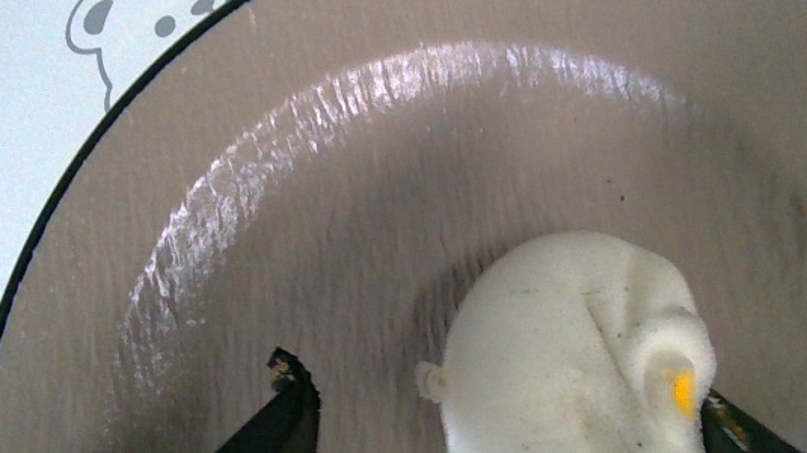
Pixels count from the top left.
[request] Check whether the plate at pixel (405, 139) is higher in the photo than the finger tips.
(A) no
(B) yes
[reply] B
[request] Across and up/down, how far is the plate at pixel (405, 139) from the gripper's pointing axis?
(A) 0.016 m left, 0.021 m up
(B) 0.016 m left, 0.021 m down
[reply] A
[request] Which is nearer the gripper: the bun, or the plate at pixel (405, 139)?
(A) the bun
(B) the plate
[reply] A
